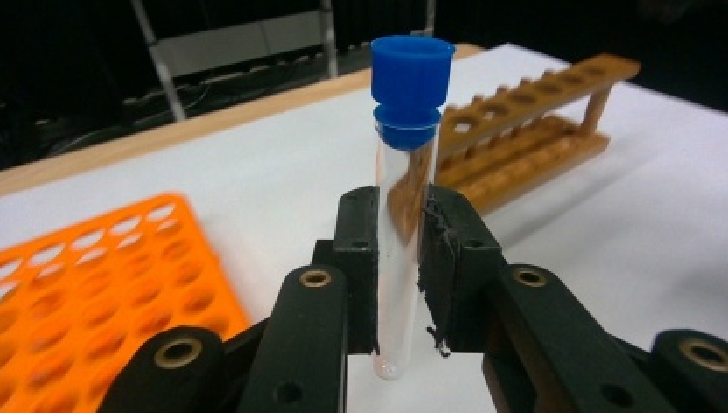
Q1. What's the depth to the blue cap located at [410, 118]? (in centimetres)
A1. 6.9 centimetres.

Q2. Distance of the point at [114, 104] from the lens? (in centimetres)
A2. 147.6 centimetres.

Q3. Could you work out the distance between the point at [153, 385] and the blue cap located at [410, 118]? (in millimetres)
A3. 58 millimetres.

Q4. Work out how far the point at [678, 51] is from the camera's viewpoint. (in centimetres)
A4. 81.7 centimetres.

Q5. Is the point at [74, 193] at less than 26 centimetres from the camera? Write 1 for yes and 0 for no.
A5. 0

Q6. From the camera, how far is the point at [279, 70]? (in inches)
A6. 87.9 inches.

